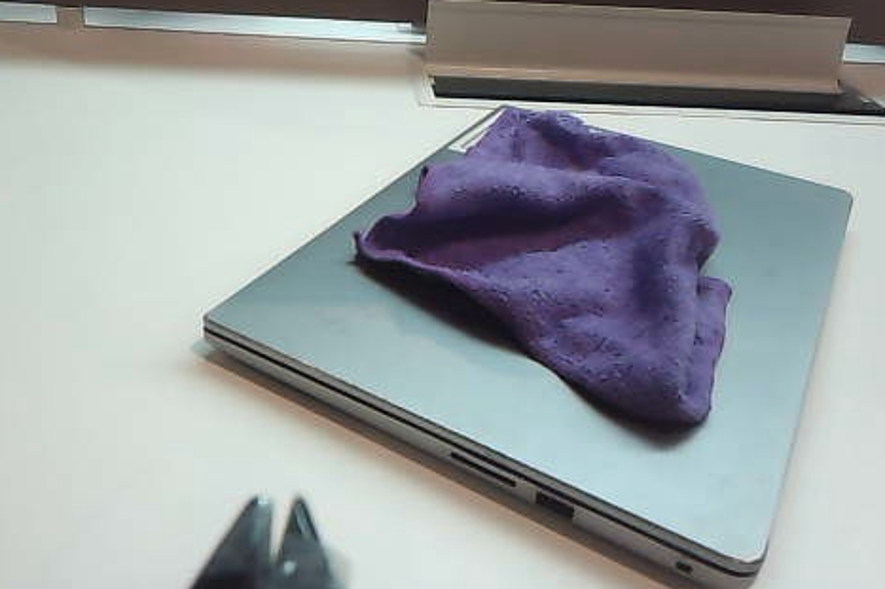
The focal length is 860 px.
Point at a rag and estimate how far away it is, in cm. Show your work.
Pixel: (573, 252)
Edges: (440, 162), (725, 332)
Size in the image = √((725 − 440)² + (332 − 162)²) = 332 px
Actual size ≈ 14.7 cm
Depth = focal length × actual size / size in the image = 860 × 14.7 / 332 = 38.1 cm
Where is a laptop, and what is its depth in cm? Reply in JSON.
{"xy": [364, 321], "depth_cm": 37.4}
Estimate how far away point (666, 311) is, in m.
0.347
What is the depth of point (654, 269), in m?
0.367
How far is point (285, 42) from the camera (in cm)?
79.8
